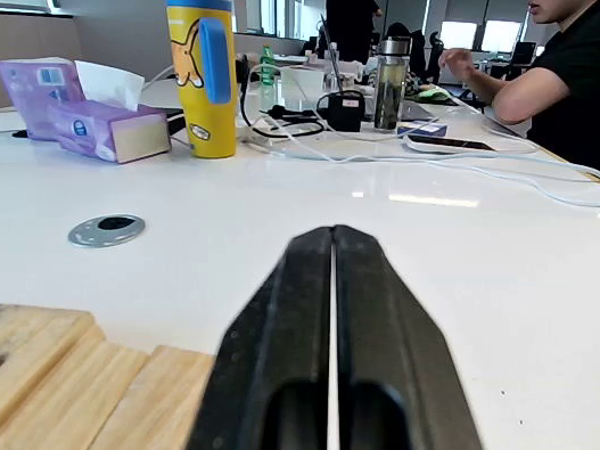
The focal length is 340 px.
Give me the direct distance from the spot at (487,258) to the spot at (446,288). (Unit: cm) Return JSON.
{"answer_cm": 7.3}
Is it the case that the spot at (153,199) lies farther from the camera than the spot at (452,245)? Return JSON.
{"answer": true}
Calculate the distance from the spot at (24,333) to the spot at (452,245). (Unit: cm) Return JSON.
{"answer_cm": 31.7}
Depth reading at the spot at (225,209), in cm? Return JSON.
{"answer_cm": 38.1}
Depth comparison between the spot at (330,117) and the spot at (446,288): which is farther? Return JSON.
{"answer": "spot at (330,117)"}
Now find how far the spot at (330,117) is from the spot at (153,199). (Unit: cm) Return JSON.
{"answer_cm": 45.8}
